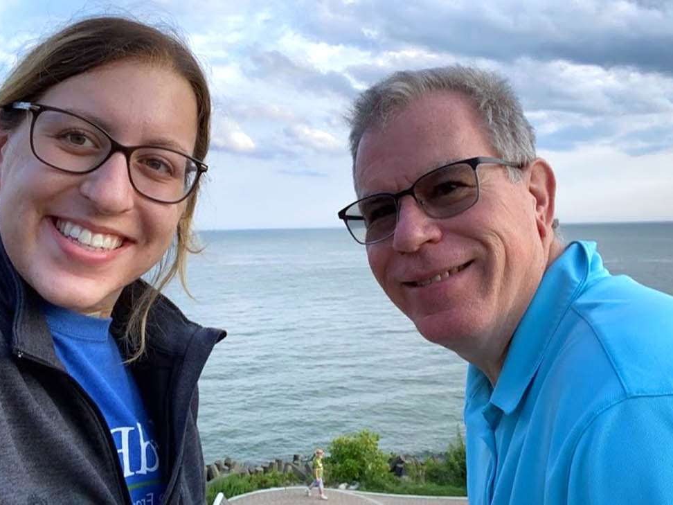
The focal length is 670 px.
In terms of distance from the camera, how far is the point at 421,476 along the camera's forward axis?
17.2 m

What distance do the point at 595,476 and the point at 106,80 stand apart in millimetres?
1770

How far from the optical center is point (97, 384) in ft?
7.44

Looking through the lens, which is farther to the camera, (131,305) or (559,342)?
(131,305)

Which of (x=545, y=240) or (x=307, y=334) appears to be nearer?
(x=545, y=240)

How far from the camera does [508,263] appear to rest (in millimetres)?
2457

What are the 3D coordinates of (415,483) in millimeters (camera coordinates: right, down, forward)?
(1889, 5564, 16170)

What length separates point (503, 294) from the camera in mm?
2469

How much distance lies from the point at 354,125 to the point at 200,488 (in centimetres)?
161

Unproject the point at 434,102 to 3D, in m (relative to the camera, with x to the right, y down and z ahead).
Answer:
(0.36, -0.56, 2.49)

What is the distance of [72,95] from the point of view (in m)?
2.05

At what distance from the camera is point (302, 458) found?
22174 millimetres

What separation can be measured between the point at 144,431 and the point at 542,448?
135 centimetres

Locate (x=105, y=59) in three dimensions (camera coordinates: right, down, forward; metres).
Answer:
(-0.74, -0.61, 2.09)

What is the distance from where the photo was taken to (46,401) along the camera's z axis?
6.09 ft

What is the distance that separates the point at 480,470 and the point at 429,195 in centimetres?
119

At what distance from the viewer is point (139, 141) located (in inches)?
82.6

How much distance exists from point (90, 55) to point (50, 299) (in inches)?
30.8

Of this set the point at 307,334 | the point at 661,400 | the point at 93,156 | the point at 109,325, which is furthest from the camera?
the point at 307,334

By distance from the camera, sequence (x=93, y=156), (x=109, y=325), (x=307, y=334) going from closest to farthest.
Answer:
(x=93, y=156) → (x=109, y=325) → (x=307, y=334)

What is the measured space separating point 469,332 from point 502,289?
0.20 m

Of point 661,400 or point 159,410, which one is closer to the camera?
point 661,400

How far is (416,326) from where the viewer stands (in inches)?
110
